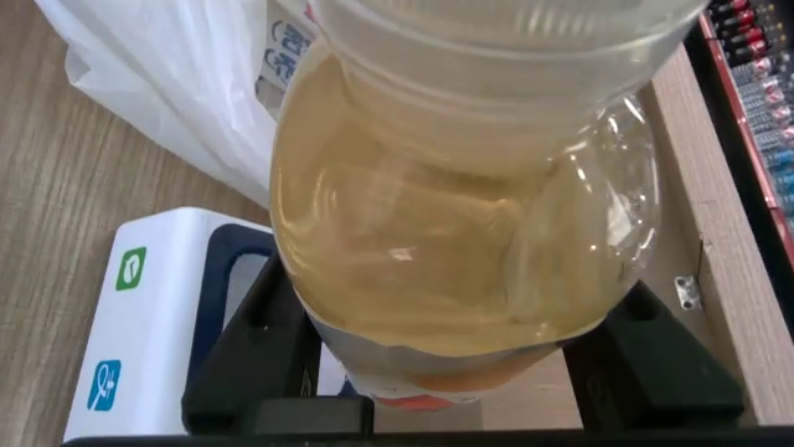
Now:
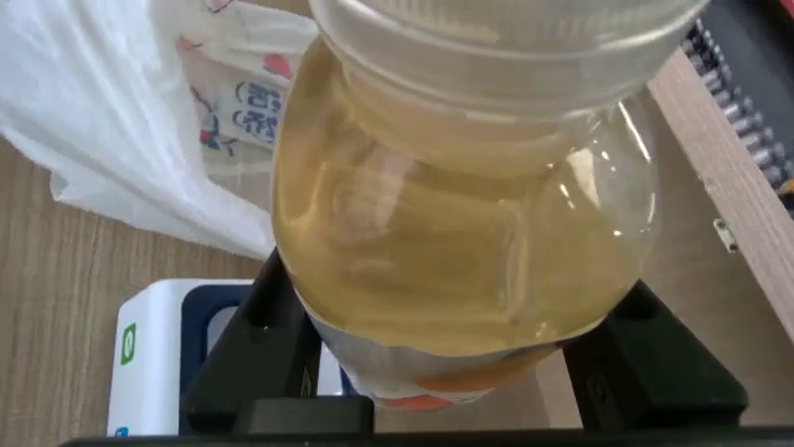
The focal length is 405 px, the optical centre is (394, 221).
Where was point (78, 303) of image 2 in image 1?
[72, 209]
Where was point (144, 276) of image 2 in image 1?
[149, 195]
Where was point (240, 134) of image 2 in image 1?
[268, 74]
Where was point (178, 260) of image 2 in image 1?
[186, 186]
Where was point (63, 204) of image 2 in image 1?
[78, 91]
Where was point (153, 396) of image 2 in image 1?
[164, 332]
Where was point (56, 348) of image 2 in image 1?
[39, 254]
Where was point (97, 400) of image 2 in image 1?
[75, 323]
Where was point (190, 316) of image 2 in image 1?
[214, 256]
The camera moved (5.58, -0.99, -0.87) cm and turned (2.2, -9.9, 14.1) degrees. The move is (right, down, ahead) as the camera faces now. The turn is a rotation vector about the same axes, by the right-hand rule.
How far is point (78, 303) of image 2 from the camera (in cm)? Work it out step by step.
In image 1: (72, 209)
Lens distortion: small
Without the rotation = (72, 209) rotated by (-2.2, 9.9, -14.1) degrees = (180, 287)
Shift in x = 180 - 78 = 102 px
Pixels from centre = 180 - 394 = -214 px
Depth = (focal length × move right - pixels from centre × move ahead) / shift = (405 × 5.58 - (-214) × (-0.87)) / 102 = (2259.9 - 186.18) / 102 = 2073.72 / 102 = 20.3 cm
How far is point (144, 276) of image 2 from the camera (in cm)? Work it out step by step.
In image 1: (149, 195)
Lens distortion: small
Without the rotation = (149, 195) rotated by (-2.2, 9.9, -14.1) degrees = (238, 259)
Shift in x = 238 - 144 = 94 px
Pixels from centre = 238 - 394 = -156 px
Depth = (focal length × move right - pixels from centre × move ahead) / shift = (405 × 5.58 - (-156) × (-0.87)) / 94 = (2259.9 - 135.72) / 94 = 2124.18 / 94 = 22.6 cm
